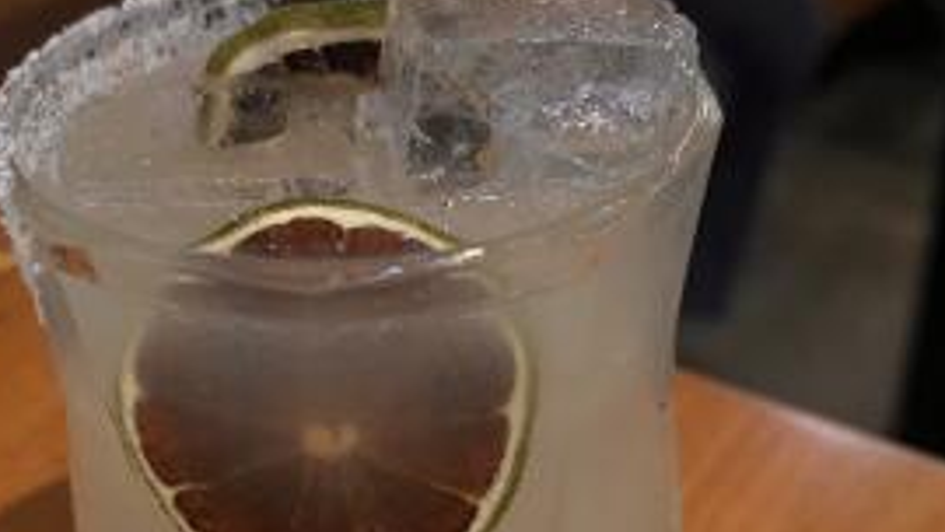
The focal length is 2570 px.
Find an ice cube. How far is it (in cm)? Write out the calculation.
Location: (533, 75)
Endpoints: (383, 75), (691, 75)
Size in pixels = 691 - 383 = 308 px
Real size ≈ 3.7 cm
Depth = focal length × real size / size in pixels = 2570 × 3.7 / 308 = 30.9 cm
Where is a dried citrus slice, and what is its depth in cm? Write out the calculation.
Location: (330, 411)
Endpoints: (124, 404), (530, 414)
Size in pixels = √((530 - 124)² + (414 - 404)²) = 406 px
Real size ≈ 4.6 cm
Depth = focal length × real size / size in pixels = 2570 × 4.6 / 406 = 29.1 cm
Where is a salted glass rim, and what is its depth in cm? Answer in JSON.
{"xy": [208, 19], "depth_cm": 33.2}
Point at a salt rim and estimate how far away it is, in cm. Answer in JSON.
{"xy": [141, 54], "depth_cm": 32.6}
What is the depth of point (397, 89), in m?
0.310
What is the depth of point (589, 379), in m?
0.300
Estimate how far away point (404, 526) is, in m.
0.294
